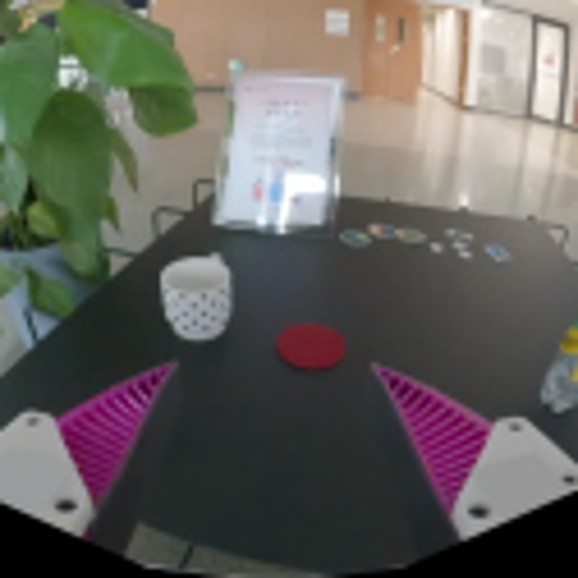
(1) I'd like the distance from the camera to the dark table located at column 314, row 419. In cm, please.
Solution: 41.5 centimeters
(2) farther from camera: the surface at column 259, row 442 or the white patterned cup located at column 199, row 295?
Solution: The white patterned cup located at column 199, row 295
(3) Estimate the real-world distance between the tall potted plant located at column 16, row 75 and the dark table located at column 314, row 419. In cm, please.
Solution: 57.6 centimeters
(4) Guess how far the tall potted plant located at column 16, row 75 is from the lens. In cm, please.
Solution: 39.1 centimeters
(5) Please tell me the depth of the surface at column 190, row 245 as seen from the camera. In cm, please.
Solution: 74.6 centimeters
(6) 100 centimeters: is the surface at column 139, row 309 farther than that from the camera?
Solution: No
(7) What distance is the surface at column 350, row 539 from the camera at, in cm?
Solution: 29.1 centimeters
